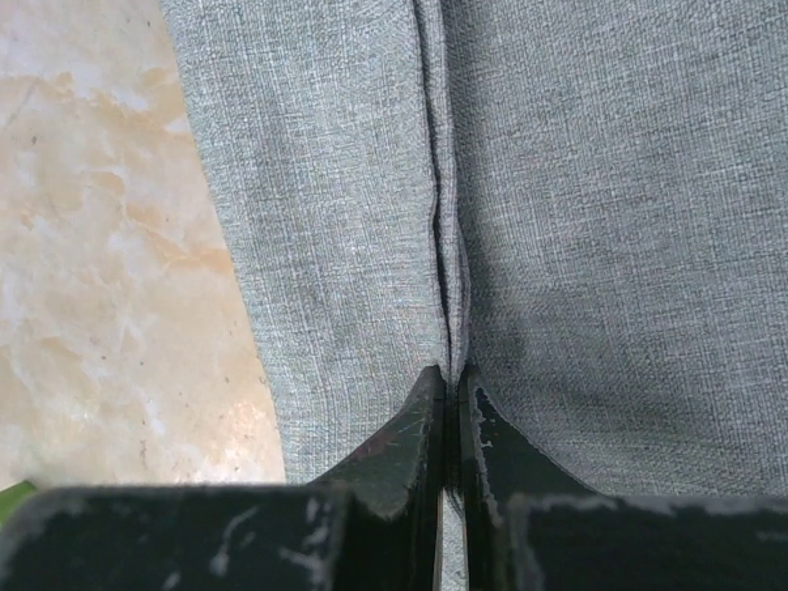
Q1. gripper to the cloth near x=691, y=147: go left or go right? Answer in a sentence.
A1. That's right.

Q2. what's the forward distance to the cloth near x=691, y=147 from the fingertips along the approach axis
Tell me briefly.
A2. Still 2.0 cm.

